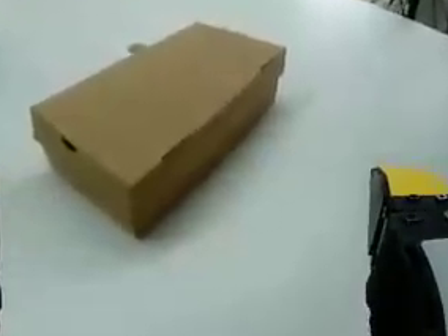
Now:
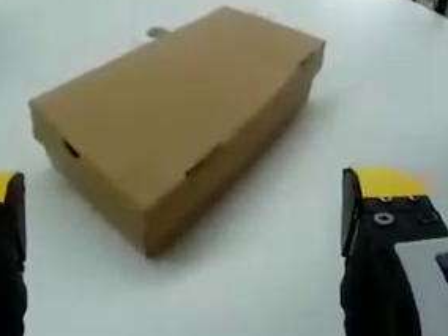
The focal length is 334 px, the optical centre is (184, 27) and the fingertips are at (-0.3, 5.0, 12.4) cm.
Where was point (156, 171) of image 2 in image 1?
[139, 157]
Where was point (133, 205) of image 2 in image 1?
[121, 185]
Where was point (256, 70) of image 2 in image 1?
[223, 74]
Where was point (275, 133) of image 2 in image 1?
[245, 128]
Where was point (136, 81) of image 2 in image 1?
[120, 88]
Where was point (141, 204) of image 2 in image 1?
[128, 182]
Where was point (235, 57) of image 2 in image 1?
[204, 65]
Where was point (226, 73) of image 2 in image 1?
[196, 78]
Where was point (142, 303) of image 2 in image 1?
[132, 275]
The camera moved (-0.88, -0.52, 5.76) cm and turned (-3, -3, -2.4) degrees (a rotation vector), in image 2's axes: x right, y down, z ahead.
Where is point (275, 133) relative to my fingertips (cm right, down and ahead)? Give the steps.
Match in image 1: (245, 128)
Lens distortion: too large to triangulate
Estimated depth ≈ 34.9 cm
Right of the camera ≈ 10.1 cm
Down from the camera ≈ 11.8 cm
From the fingertips = (right, down, depth) - fingertips = (10.1, 11.8, 34.9) - (-0.3, 5.0, 12.4) = (10.4, 6.8, 22.5) cm
Between the fingers? no
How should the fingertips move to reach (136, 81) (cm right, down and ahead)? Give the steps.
Match in image 1: (120, 88)
Lens distortion: too large to triangulate
Estimated depth ≈ 30.6 cm
Right of the camera = (x - centre x) · depth / focal length = (136 - 184) · 30.6 / 334 = -4.4 cm
Down from the camera = (y - centre y) · depth / focal length = (81 - 27) · 30.6 / 334 = 4.9 cm
From the fingertips = (right, down, depth) - fingertips = (-4.4, 4.9, 30.6) - (-0.3, 5.0, 12.4) = (-4.1, -0.1, 18.2) cm
Between the fingers? no
